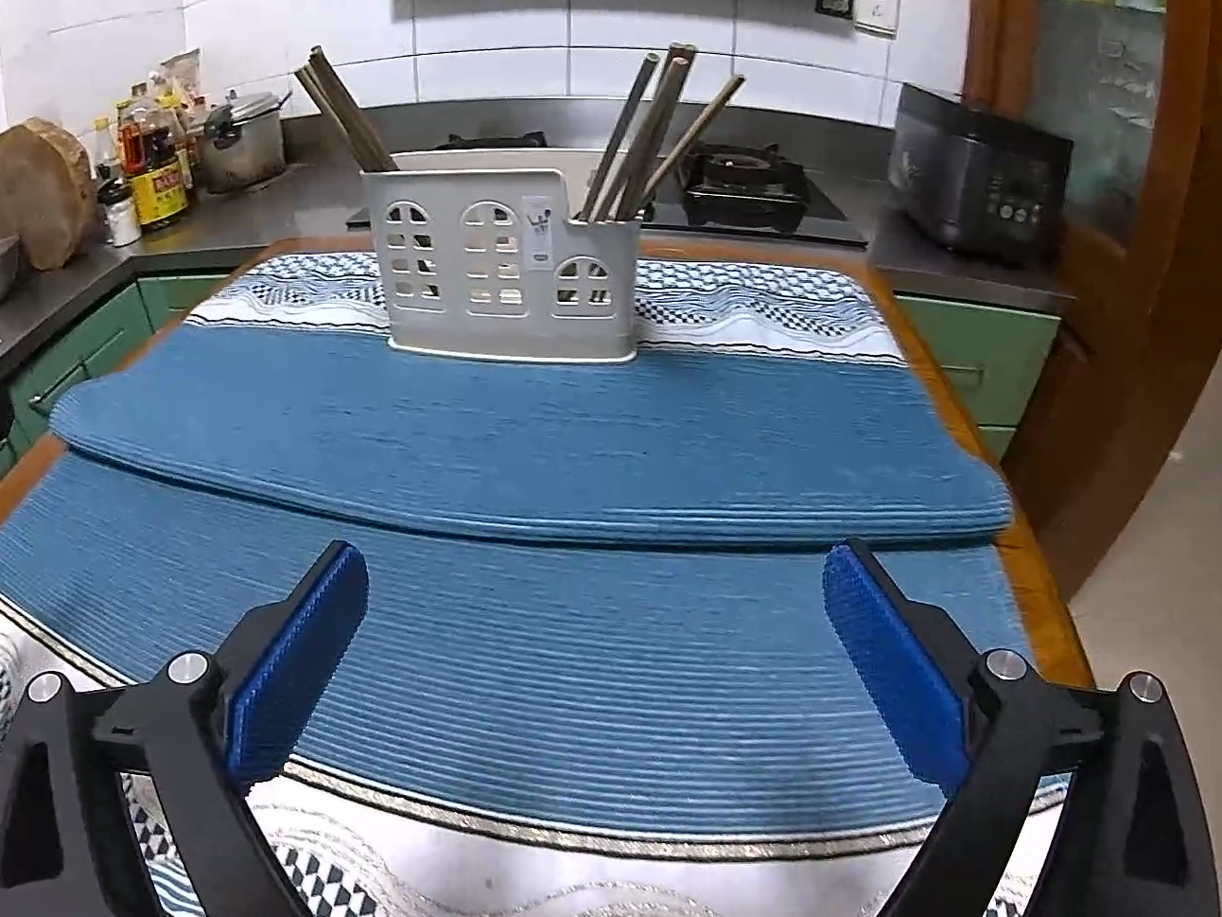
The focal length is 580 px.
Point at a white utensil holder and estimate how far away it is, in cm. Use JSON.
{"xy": [490, 268], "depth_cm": 38.5}
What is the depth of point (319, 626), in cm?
8.5
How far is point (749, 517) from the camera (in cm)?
28.6
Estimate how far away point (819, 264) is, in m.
0.627
